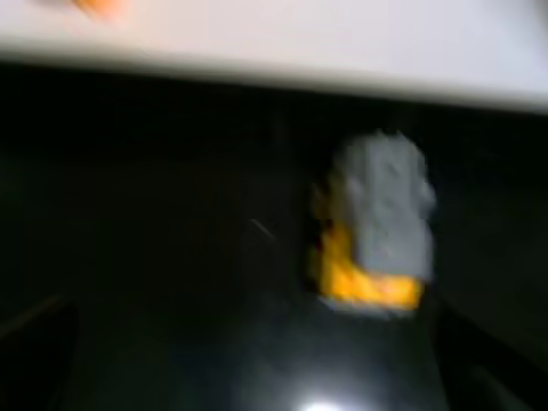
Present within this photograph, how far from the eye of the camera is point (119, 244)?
26.4cm

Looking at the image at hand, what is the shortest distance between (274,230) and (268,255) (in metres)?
0.02

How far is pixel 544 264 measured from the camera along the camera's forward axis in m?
0.30

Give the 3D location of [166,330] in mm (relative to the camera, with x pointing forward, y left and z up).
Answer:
(251, 75, -87)

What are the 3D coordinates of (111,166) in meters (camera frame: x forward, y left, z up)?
(0.283, 0.130, 0.031)

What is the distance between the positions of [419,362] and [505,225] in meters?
0.13

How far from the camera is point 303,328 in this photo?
0.27 meters

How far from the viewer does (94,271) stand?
0.837 ft

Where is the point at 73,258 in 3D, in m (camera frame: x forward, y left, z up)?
(0.256, 0.146, -0.039)

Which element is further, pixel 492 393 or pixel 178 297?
pixel 178 297

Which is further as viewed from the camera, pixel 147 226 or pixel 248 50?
pixel 147 226

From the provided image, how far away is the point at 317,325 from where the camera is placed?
0.876ft

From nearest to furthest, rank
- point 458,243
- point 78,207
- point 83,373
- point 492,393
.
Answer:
1. point 492,393
2. point 83,373
3. point 78,207
4. point 458,243

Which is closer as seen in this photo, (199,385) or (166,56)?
(166,56)

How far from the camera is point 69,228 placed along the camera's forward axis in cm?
26.2

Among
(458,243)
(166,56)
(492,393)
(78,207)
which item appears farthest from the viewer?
(458,243)

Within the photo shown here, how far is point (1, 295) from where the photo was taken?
0.24 m

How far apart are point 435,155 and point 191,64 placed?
8.50 inches

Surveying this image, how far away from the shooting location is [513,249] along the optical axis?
306 millimetres

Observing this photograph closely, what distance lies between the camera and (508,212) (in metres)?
0.32

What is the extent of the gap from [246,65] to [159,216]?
129 millimetres

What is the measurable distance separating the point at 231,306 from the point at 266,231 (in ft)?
0.20

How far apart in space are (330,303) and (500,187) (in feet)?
0.57
